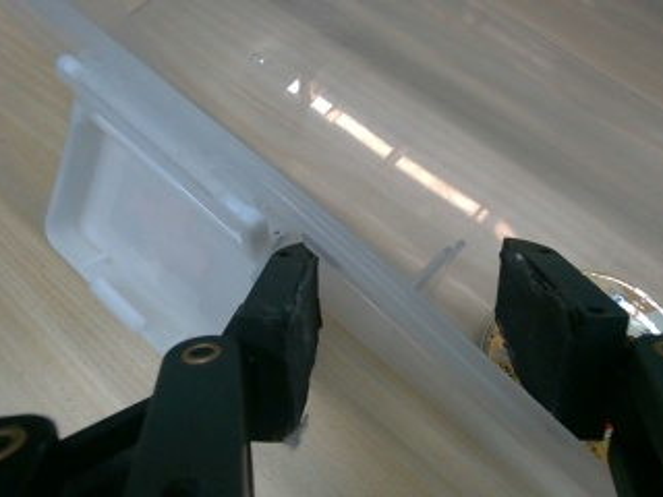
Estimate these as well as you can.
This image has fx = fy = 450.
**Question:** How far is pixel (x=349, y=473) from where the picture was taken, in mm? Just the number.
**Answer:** 160

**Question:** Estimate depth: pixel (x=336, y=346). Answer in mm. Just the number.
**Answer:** 175

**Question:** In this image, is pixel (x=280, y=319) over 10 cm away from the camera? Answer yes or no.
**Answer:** No

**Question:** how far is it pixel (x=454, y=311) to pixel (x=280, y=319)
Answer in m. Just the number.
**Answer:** 0.121

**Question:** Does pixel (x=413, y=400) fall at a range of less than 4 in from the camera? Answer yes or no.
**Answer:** No

